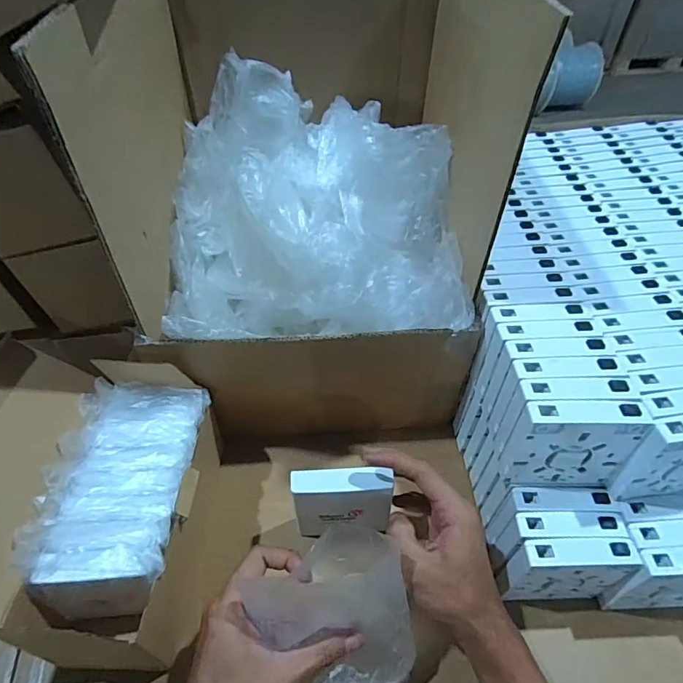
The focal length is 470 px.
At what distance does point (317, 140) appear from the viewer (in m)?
0.49

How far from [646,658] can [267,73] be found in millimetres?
617

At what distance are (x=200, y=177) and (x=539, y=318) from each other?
0.35 meters

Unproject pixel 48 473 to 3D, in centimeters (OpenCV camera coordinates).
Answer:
(-22.7, 10.3, 35.5)

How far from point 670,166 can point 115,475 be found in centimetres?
70.5

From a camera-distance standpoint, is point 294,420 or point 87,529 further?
point 294,420

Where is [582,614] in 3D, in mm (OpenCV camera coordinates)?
(209, 237, 390)

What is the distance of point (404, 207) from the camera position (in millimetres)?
501

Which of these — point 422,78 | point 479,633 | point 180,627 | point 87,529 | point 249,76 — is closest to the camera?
point 479,633

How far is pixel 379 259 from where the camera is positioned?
1.521 ft

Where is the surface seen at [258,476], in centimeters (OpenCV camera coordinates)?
(-8.6, 14.1, 47.4)

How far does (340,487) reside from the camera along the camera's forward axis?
14.92 inches

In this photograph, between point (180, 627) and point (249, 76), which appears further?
point (249, 76)

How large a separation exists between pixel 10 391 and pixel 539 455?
423 mm

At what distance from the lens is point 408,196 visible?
19.60 inches

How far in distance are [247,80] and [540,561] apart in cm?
49.3

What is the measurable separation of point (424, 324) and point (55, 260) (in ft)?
1.16

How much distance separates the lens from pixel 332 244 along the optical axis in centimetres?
46.4

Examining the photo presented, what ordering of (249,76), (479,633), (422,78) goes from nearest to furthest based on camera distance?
1. (479,633)
2. (249,76)
3. (422,78)

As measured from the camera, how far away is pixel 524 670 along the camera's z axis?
0.966 feet

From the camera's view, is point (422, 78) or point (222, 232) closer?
point (222, 232)

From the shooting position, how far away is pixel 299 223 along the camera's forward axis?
0.46 m

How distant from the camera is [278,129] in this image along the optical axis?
0.49 meters
